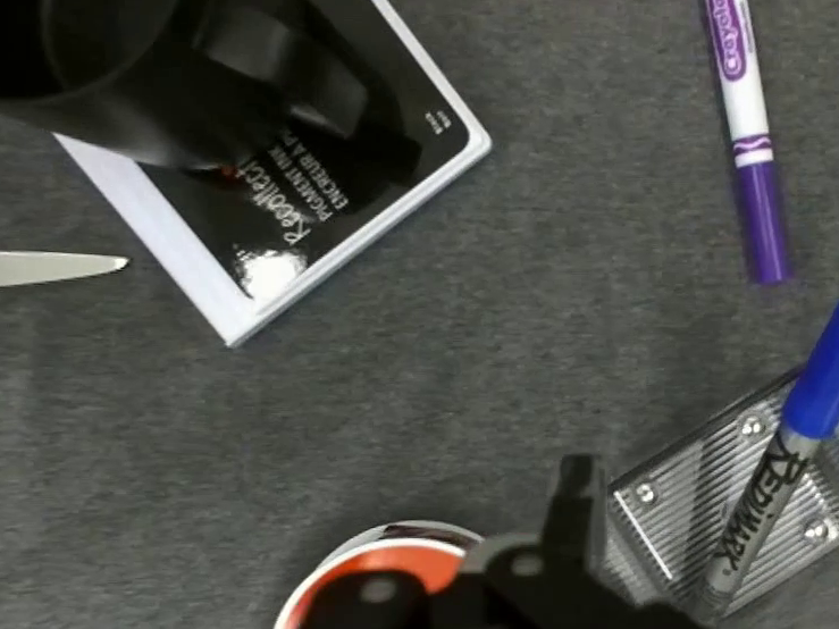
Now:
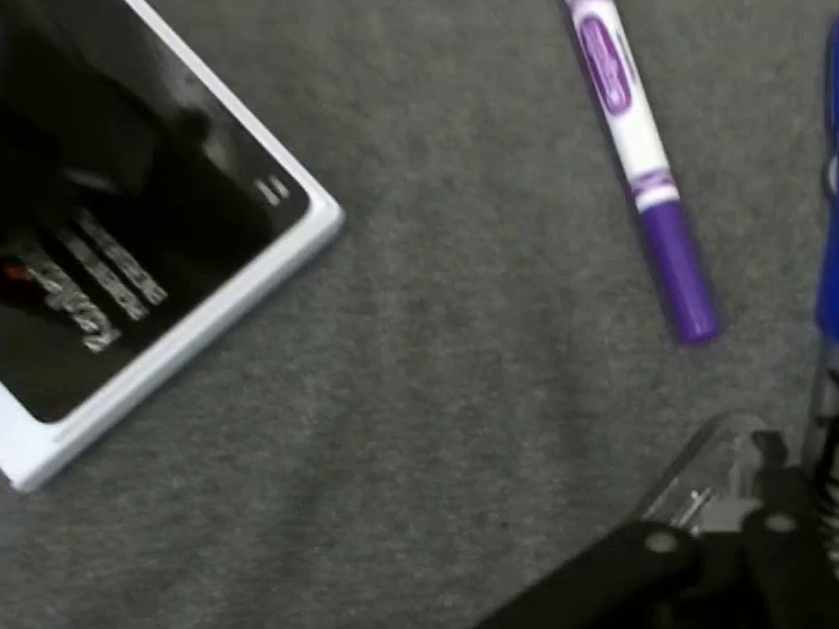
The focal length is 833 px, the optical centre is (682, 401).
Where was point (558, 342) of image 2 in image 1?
[655, 269]
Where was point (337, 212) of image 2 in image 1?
[488, 144]
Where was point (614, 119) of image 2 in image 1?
[728, 82]
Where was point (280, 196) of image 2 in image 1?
[444, 127]
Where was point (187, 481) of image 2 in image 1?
[354, 350]
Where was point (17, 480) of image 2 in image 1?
[229, 340]
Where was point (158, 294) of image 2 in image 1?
[340, 201]
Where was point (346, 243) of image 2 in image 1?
[490, 165]
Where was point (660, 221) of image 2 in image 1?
[754, 180]
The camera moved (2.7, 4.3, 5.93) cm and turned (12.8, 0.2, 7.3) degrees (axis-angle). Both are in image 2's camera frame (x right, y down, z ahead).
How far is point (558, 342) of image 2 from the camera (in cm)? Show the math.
Same point in image 1: (655, 269)
Lens distortion: small
Corrected for the turn = (655, 269) rotated by (-12.8, -0.2, -7.3) degrees = (648, 460)
Parallax in y = 460 - 342 = 118 px
Pixels from centre = 460 - 401 = 59 px
Depth = (focal length · move down - pixels from centre · move ahead) / parallax = (833 · 4.3 - 59 · 5.93) / 118 = (3581.9 - 349.87) / 118 = 3232.03 / 118 = 27.4 cm
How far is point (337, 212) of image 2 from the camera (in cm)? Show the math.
Same point in image 1: (488, 144)
Lens distortion: small
Corrected for the turn = (488, 144) rotated by (-12.8, -0.2, -7.3) degrees = (474, 363)
Parallax in y = 363 - 212 = 151 px
Pixels from centre = 363 - 401 = -38 px
Depth = (focal length · move down - pixels from centre · move ahead) / parallax = (833 · 4.3 - (-38) · 5.93) / 151 = (3581.9 - (-225.34)) / 151 = 3807.24 / 151 = 25.2 cm
